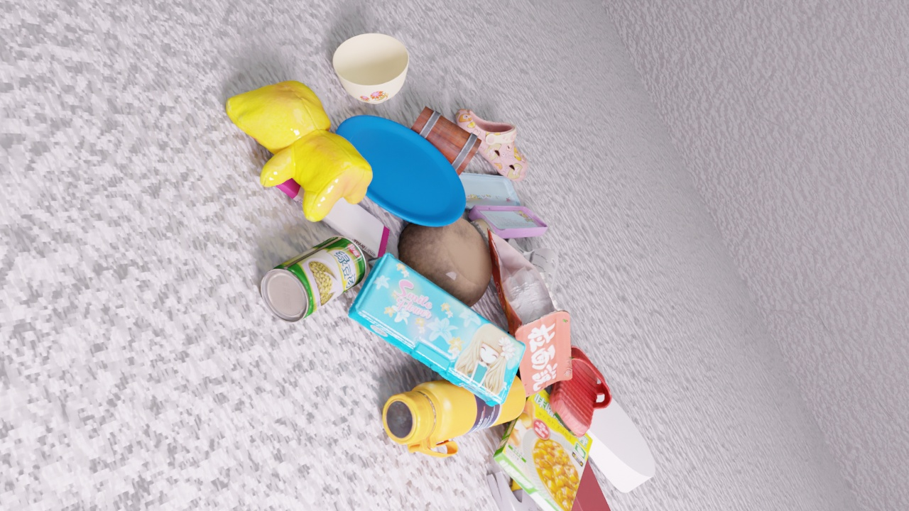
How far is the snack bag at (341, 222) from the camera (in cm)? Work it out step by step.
Edges: (286, 180), (384, 254)
Physical size: about 16.6 cm
Size in the image = sqrt((384 - 286)^2 + (254 - 180)^2) = 123 px
Focal length: about 650 px
Distance = focal length * physical size / size in the image = 650 * 16.6 / 123 = 87.7 cm
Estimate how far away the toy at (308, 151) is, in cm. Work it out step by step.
Edges: (232, 96), (324, 217)
Physical size: about 19.2 cm
Size in the image = sqrt((324 - 232)^2 + (217 - 96)^2) = 152 px
Distance = focal length * physical size / size in the image = 650 * 19.2 / 152 = 82.1 cm
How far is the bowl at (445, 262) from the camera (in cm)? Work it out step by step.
Edges: (405, 225), (490, 281)
Physical size: about 15.6 cm
Size in the image = sqrt((490 - 405)^2 + (281 - 225)^2) = 102 px
Distance = focal length * physical size / size in the image = 650 * 15.6 / 102 = 99.4 cm
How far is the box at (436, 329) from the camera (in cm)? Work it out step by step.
Edges: (364, 280), (514, 380)
Physical size: about 23.4 cm
Size in the image = sqrt((514 - 364)^2 + (380 - 280)^2) = 180 px
Distance = focal length * physical size / size in the image = 650 * 23.4 / 180 = 84.5 cm
